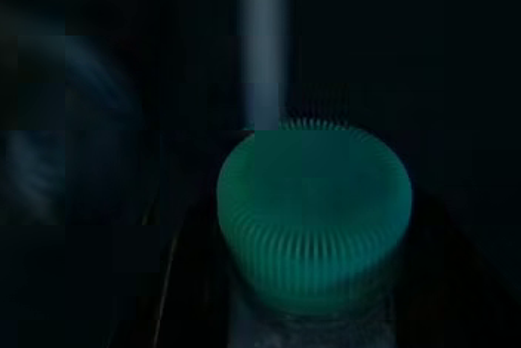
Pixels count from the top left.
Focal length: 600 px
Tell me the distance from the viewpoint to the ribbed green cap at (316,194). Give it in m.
0.077
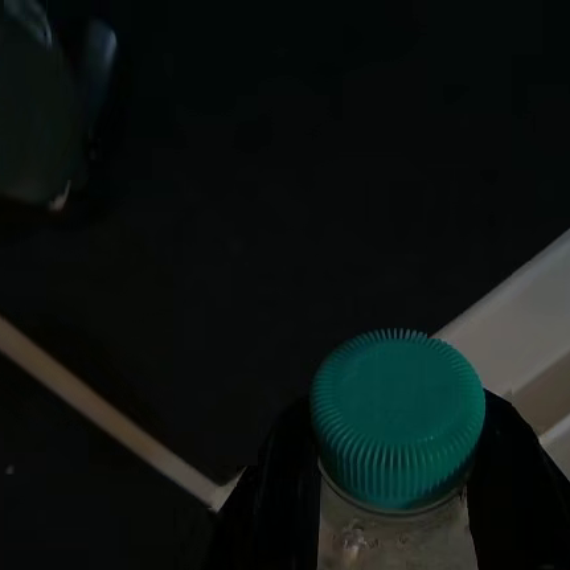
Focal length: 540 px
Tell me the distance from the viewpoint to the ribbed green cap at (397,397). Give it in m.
0.086
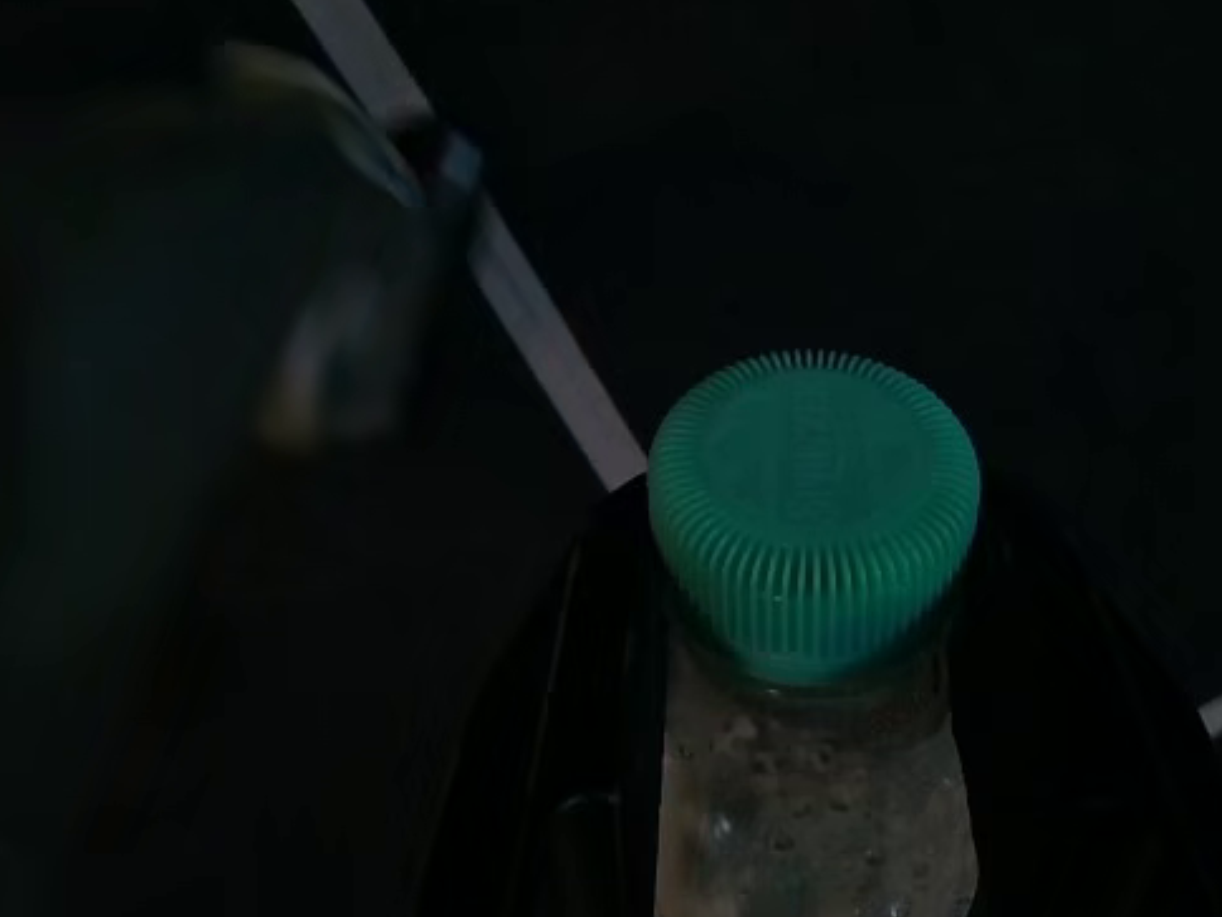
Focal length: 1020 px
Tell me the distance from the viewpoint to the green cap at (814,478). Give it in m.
0.085
